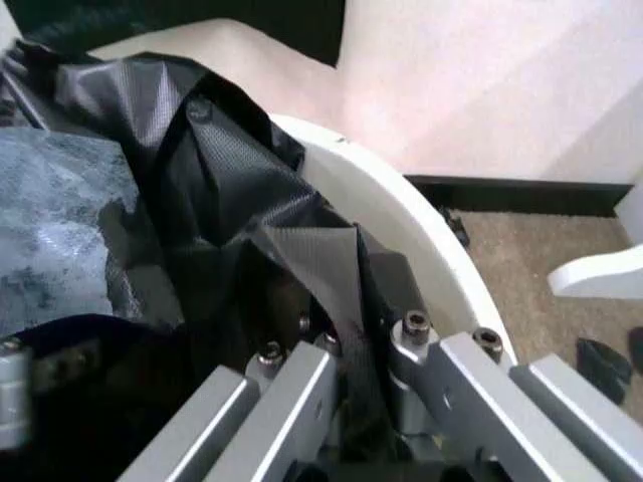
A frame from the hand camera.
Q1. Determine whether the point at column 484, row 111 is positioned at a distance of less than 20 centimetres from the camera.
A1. no

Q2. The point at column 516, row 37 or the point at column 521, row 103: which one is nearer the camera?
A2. the point at column 516, row 37

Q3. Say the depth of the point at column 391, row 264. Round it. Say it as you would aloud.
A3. eleven centimetres

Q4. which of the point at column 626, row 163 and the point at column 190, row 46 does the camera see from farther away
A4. the point at column 626, row 163

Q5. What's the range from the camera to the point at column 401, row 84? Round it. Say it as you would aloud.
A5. thirty-nine centimetres

